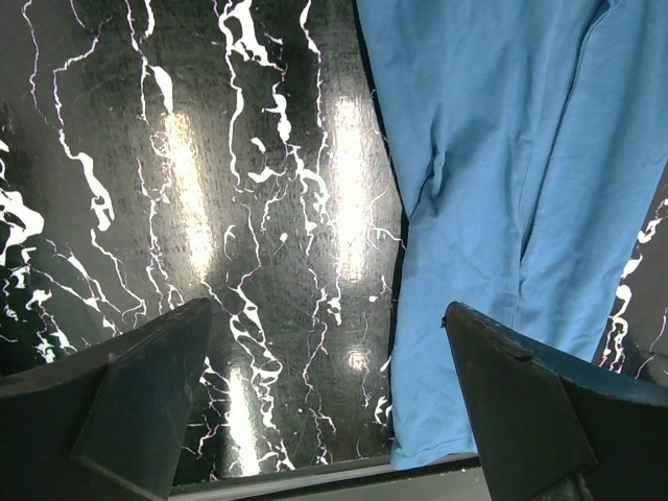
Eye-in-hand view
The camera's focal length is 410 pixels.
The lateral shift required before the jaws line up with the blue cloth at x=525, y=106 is 12 centimetres right.
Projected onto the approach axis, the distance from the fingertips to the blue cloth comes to 16 centimetres.
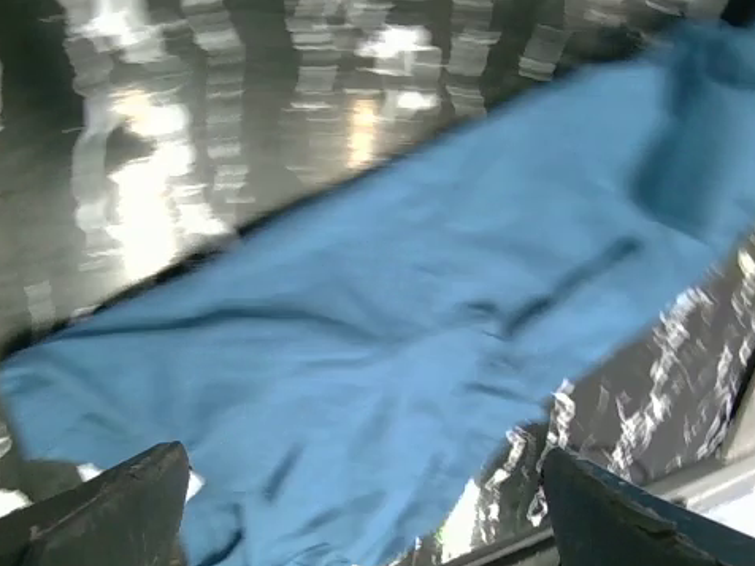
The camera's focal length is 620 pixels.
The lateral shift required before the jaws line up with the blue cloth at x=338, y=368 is 2 centimetres left.
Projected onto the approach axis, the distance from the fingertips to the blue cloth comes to 14 centimetres.
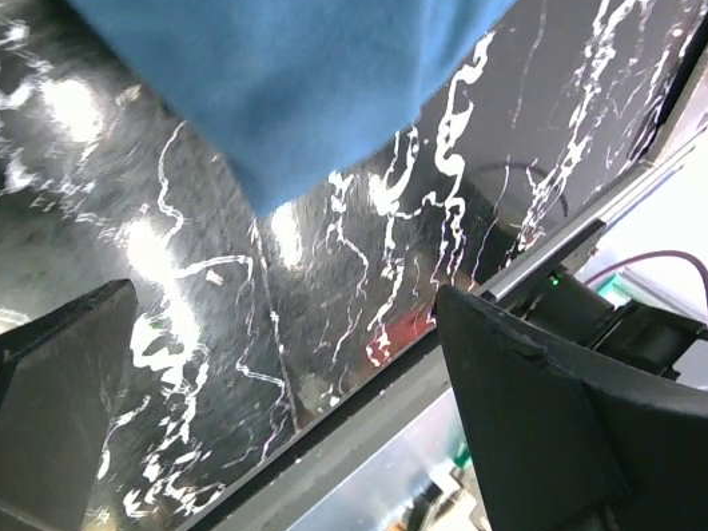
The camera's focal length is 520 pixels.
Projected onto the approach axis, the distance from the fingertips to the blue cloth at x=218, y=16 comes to 3 centimetres.
